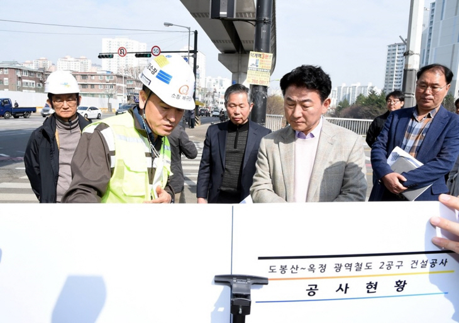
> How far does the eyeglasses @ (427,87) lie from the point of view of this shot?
2.45 meters
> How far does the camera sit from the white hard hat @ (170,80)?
1.65 meters
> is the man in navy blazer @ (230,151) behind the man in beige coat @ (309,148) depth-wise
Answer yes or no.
Yes
